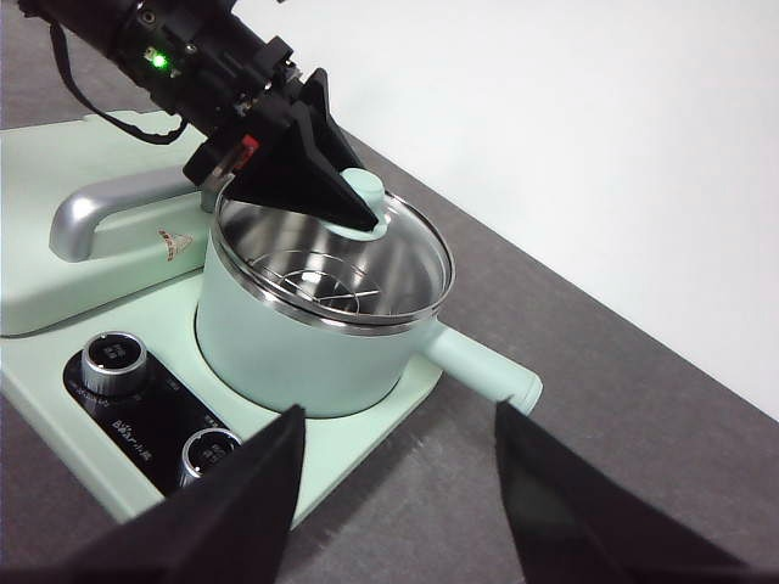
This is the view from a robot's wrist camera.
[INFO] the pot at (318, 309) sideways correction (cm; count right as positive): -4.4
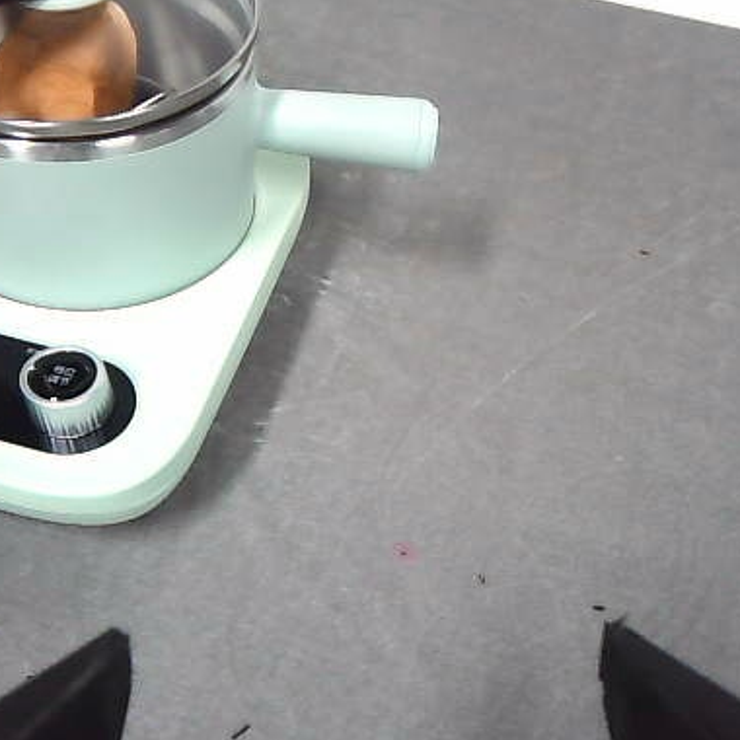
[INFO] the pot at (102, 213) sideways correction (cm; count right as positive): -10.4
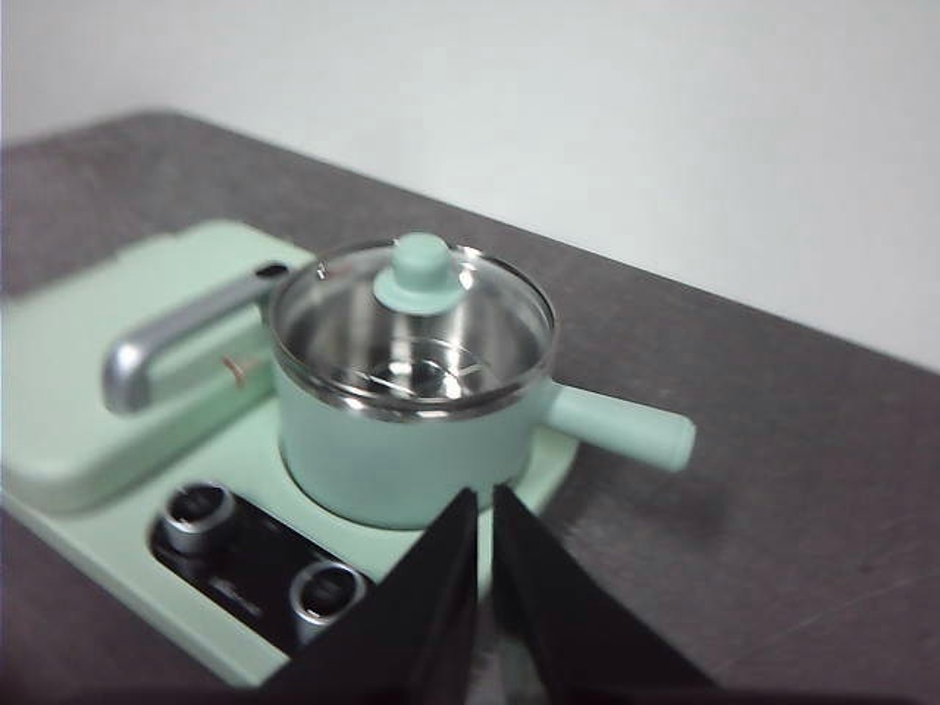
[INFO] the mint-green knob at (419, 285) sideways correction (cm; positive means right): -3.3
